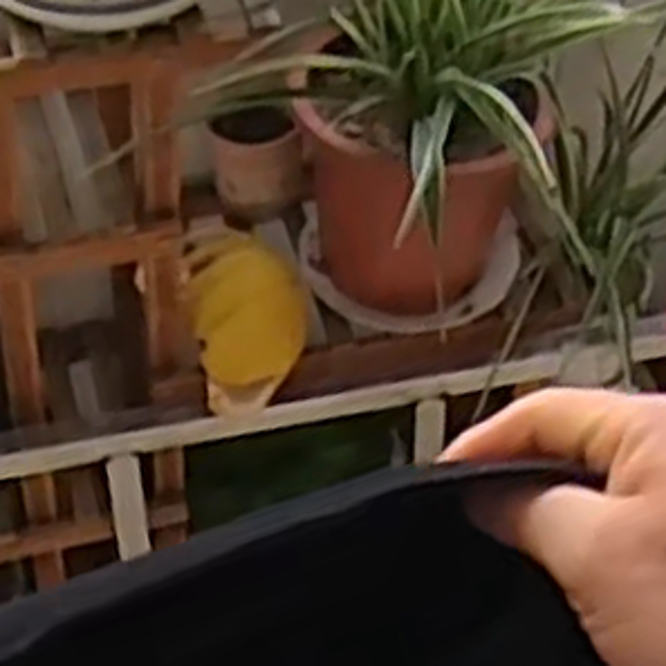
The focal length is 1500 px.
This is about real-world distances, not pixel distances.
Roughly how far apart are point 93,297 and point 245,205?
0.231m

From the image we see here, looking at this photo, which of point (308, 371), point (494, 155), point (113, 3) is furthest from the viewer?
point (308, 371)

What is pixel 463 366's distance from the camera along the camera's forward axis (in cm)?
139.0

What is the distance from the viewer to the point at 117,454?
1363mm

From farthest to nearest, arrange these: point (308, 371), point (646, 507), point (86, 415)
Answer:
1. point (86, 415)
2. point (308, 371)
3. point (646, 507)

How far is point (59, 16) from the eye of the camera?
1.068m

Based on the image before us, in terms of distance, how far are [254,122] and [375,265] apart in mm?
188

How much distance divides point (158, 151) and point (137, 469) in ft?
1.106

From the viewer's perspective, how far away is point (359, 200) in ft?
4.315

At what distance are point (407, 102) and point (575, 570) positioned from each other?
0.890m

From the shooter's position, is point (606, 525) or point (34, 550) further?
point (34, 550)

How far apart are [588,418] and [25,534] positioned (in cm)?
113.7

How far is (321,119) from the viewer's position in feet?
3.966

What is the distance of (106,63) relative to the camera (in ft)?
3.580

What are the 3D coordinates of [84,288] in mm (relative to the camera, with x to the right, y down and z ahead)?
(-257, -46, 1580)

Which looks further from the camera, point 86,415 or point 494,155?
point 86,415

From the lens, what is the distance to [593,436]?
38.7 cm

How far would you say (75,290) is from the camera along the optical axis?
62.16 inches

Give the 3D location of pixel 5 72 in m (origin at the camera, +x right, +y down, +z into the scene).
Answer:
(-0.227, -0.181, 1.066)

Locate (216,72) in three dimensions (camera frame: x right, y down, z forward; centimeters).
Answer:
(-8.5, -19.1, 111.0)

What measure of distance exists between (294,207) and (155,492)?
0.999 feet

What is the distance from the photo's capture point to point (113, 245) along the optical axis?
47.56 inches
